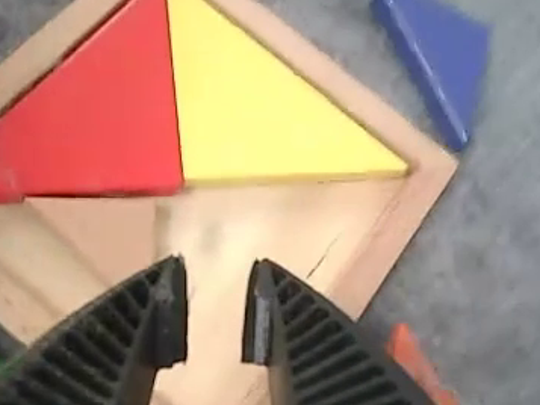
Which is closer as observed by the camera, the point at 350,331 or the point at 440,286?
the point at 350,331

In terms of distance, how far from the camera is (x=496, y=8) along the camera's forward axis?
0.249 metres

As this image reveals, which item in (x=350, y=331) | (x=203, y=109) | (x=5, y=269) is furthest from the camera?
(x=203, y=109)

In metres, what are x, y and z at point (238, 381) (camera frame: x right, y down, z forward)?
(-0.009, 0.048, 0.184)

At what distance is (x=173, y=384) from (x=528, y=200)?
129 millimetres

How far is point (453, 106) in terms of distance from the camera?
0.221 metres

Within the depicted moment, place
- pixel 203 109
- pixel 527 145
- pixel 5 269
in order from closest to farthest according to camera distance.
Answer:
pixel 5 269 < pixel 203 109 < pixel 527 145

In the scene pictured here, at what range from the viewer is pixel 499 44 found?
0.244 meters

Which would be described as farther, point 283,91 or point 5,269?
point 283,91

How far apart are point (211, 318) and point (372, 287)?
0.047 meters

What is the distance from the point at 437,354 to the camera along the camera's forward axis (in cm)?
20.2

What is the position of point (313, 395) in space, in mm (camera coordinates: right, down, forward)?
(6, 27, 98)

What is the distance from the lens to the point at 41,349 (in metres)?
0.098

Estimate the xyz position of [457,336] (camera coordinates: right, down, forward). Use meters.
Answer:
(0.055, 0.039, 0.205)

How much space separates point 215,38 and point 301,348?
4.85 inches

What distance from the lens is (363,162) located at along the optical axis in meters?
0.206

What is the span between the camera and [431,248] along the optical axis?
212mm

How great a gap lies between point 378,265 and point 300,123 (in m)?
0.048

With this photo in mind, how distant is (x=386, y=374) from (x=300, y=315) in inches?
0.89

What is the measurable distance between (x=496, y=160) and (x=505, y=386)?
7.1 cm

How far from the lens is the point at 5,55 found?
19.6cm

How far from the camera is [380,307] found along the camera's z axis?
0.202m

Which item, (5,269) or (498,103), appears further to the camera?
(498,103)
